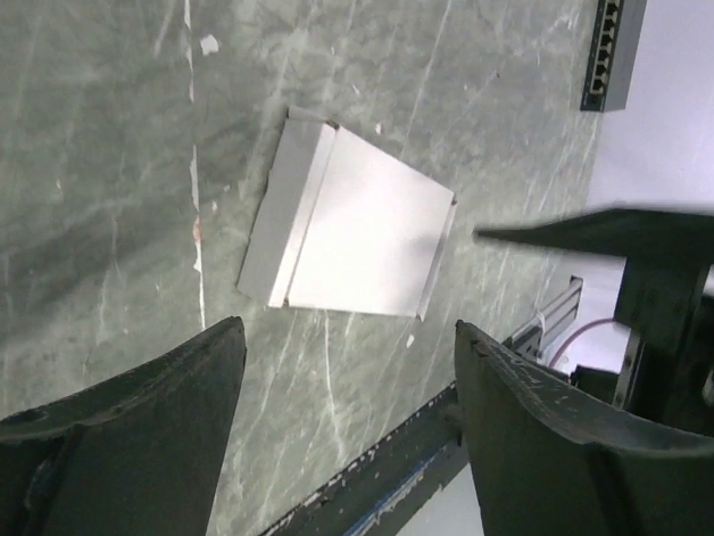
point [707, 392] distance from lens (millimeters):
194
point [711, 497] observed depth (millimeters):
42
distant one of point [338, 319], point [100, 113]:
point [338, 319]
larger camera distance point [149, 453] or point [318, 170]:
point [318, 170]
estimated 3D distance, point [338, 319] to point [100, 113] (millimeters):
166
